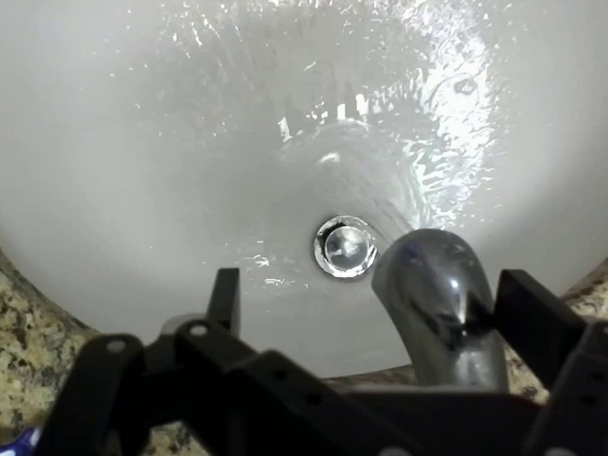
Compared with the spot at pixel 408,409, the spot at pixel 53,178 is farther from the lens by 14 cm.
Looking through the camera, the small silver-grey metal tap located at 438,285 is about 17 cm away.
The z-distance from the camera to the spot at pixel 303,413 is 8 cm.
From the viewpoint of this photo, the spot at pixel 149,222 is 24 cm away.
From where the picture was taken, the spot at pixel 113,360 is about 10 cm away.
